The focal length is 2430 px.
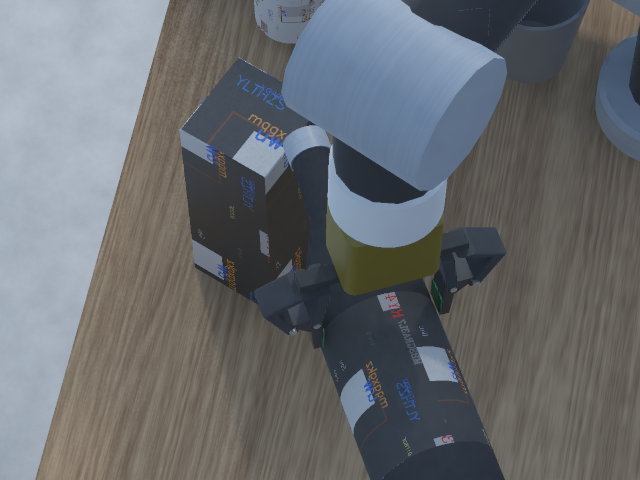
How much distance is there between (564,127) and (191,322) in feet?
1.07

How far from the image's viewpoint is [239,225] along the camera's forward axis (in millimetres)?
1699

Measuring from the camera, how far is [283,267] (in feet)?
5.75

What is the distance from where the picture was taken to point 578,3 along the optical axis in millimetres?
1848

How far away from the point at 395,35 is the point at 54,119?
4.843 feet

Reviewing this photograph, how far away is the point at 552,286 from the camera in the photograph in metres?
1.79

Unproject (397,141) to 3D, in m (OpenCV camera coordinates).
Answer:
(0.041, -0.052, 1.275)

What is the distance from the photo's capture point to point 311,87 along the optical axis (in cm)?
129.2

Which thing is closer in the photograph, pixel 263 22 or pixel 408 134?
pixel 408 134

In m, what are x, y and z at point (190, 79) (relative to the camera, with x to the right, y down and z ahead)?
(-0.101, -0.125, 1.888)

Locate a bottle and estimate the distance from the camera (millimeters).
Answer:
(391, 359), 1471 millimeters

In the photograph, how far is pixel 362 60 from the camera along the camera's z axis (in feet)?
4.19

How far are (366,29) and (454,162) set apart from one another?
9.5 cm

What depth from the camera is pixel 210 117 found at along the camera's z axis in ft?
5.38

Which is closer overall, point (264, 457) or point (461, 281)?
point (461, 281)

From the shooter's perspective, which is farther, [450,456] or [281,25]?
[281,25]

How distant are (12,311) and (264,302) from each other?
117.7cm

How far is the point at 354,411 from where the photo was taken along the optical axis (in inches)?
58.19
